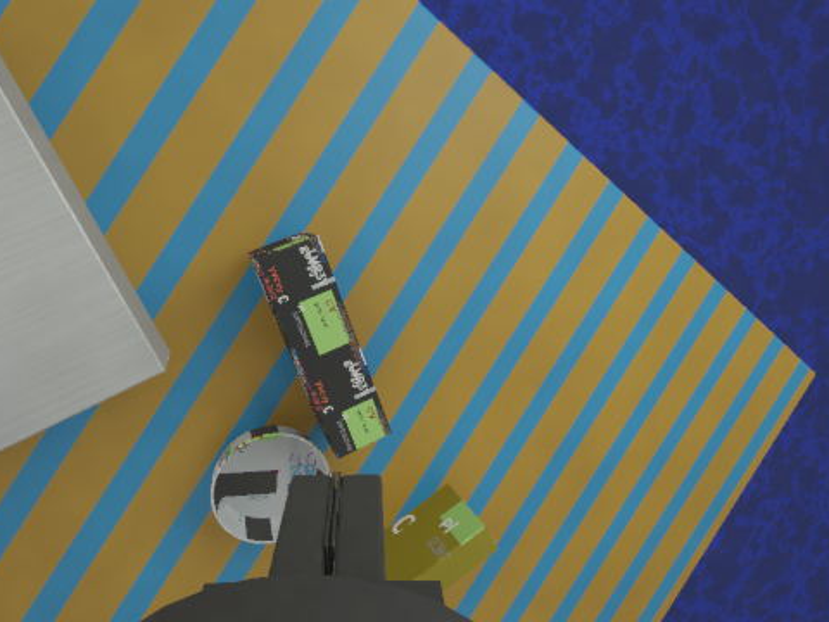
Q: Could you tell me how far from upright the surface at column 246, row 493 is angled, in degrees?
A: 90
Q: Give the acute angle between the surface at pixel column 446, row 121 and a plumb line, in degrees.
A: 90
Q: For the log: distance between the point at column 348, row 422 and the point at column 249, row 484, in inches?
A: 3
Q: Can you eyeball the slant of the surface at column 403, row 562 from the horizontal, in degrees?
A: 90
